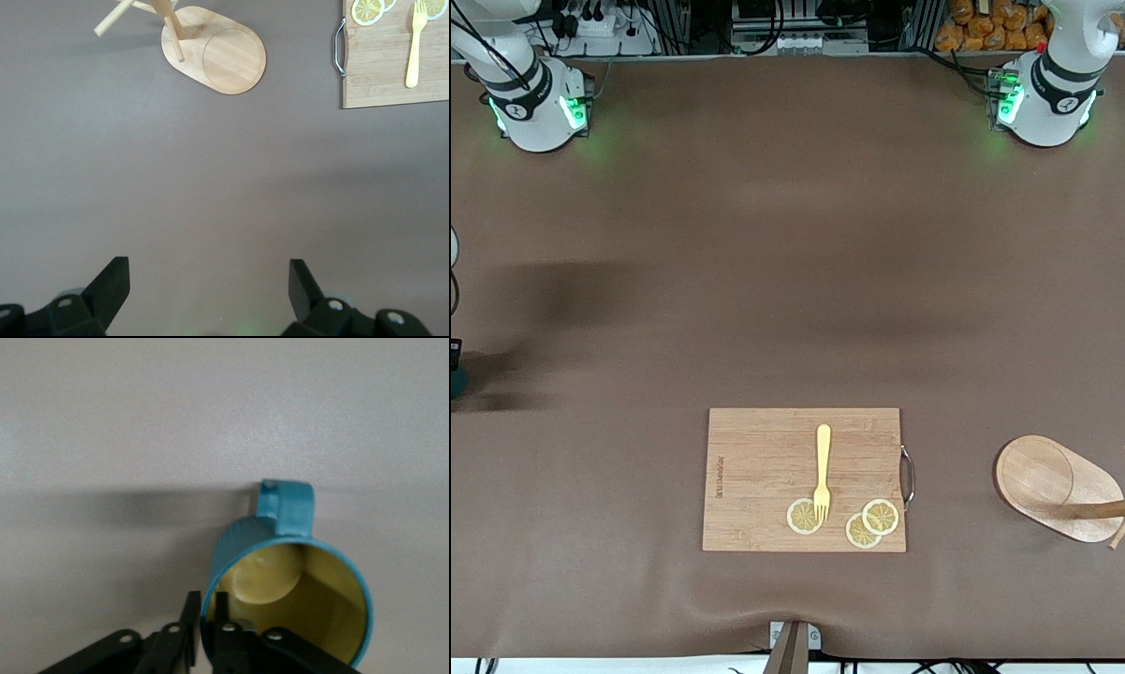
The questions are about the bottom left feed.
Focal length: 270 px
(1) From where this photo was taken, how far away is the cup at [291, 548]?
A: 51.7 cm
B: 32.1 cm
C: 19.9 cm
D: 83.4 cm
Solution: C
(2) Where along the depth axis is the spot at [192, 542], counting from the camera?
A: 20.7 cm
B: 9.8 cm
Solution: A
(3) Tell me how far into the scene the spot at [1, 521] sits, measured from the camera.
A: 68.5 cm
B: 20.3 cm
C: 11.1 cm
D: 37.3 cm
Solution: B
(4) What depth does the camera see the spot at [335, 471] at?
A: 39.4 cm
B: 10.4 cm
C: 20.2 cm
D: 5.3 cm
Solution: C
(5) Depth reading at the spot at [76, 506]?
A: 10.1 cm
B: 20.3 cm
C: 14.3 cm
D: 28.8 cm
Solution: B
(6) What's the distance to the spot at [19, 652] from the camera position?
A: 42.3 cm
B: 82.6 cm
C: 11.1 cm
D: 21.6 cm
Solution: D
(7) what depth is the spot at [170, 390] at
A: 44.2 cm
B: 29.2 cm
C: 66.7 cm
D: 19.3 cm
Solution: D
(8) Estimate the true distance between the cup at [291, 548] and the spot at [1, 521].
A: 41.3 cm
B: 21.9 cm
Solution: B
